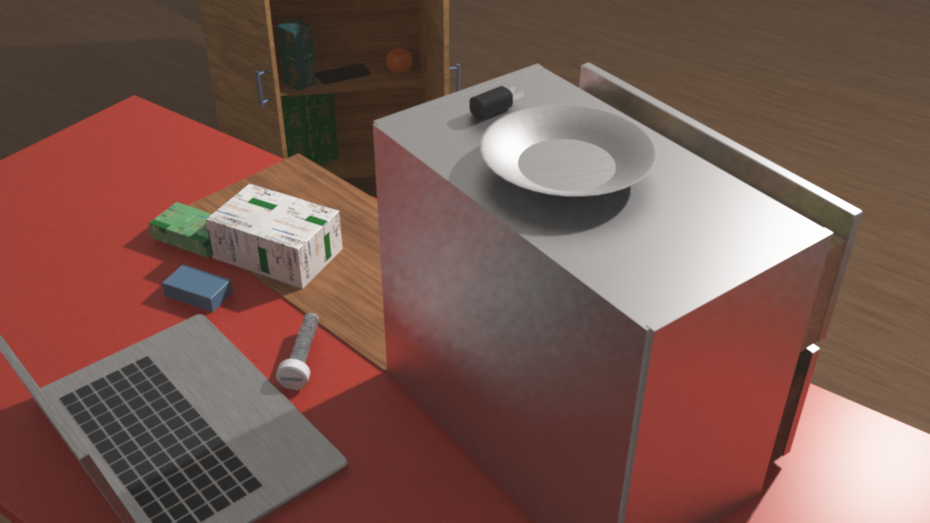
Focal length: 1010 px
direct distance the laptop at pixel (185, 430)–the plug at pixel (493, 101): 50.3 cm
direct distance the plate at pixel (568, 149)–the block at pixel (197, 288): 58.3 cm
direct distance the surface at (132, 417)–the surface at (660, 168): 65.1 cm
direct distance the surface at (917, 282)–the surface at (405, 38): 166.8 cm
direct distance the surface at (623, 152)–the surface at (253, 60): 198.7 cm
